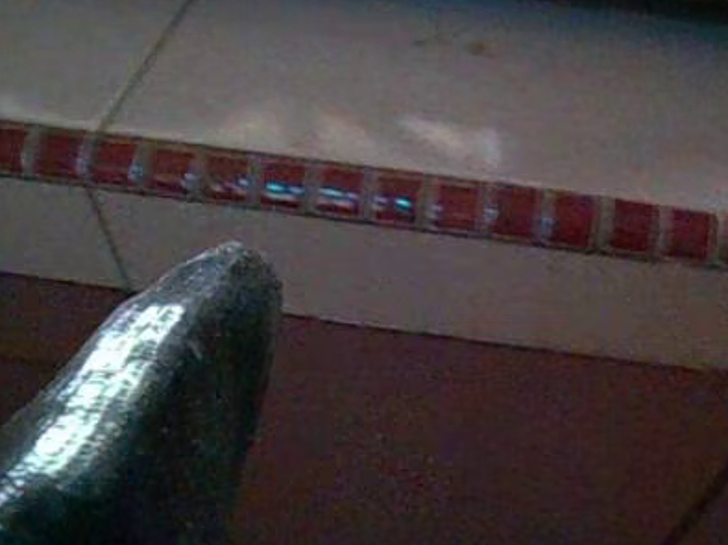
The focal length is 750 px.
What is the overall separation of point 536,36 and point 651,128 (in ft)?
0.217

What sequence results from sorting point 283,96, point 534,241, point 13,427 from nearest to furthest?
point 13,427 → point 534,241 → point 283,96

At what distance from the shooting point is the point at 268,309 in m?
0.098

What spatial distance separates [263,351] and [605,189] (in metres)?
0.174

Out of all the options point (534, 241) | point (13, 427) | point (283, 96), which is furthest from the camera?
point (283, 96)

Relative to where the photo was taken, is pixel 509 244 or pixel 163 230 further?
pixel 163 230

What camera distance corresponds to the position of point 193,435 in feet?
0.242

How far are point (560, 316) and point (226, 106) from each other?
141mm

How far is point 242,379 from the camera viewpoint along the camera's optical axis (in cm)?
8.7

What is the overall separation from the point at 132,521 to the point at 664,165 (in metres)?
0.225

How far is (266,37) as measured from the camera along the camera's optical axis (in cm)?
29.7

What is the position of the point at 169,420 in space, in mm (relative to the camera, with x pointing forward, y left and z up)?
(70, 17, -13)

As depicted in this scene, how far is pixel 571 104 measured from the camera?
0.267 metres

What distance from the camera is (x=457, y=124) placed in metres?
0.261

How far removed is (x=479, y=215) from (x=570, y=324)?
59 millimetres

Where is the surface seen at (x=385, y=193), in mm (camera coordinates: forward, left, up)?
(247, -7, 26)

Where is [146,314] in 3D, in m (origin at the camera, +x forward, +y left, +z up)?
(0.078, 0.021, -0.004)

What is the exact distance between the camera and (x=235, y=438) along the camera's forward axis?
0.085m

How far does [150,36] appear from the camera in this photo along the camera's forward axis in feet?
0.981

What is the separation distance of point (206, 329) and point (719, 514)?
492 mm

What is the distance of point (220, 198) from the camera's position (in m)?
0.256

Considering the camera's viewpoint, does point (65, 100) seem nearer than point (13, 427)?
No

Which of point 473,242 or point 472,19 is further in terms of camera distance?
point 472,19
